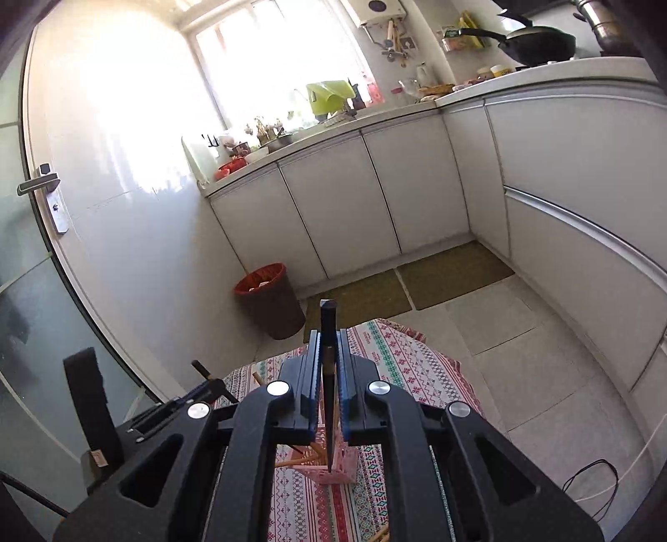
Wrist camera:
i need the depth for the glossy white wall seen at (x=124, y=166)
No need to be exact. Tell me briefly. I'd estimate 0.61m.
Which is nearest the camera out of the spot at pixel (x=463, y=397) and the pale tiled floor seen at (x=542, y=355)? Tell me briefly. Looks like the spot at pixel (x=463, y=397).
Measured from the camera, is the spot at pixel (x=163, y=162) farther than the spot at pixel (x=365, y=263)? No
Does the spot at pixel (x=169, y=334) sit beyond the 1m mark from the camera? No
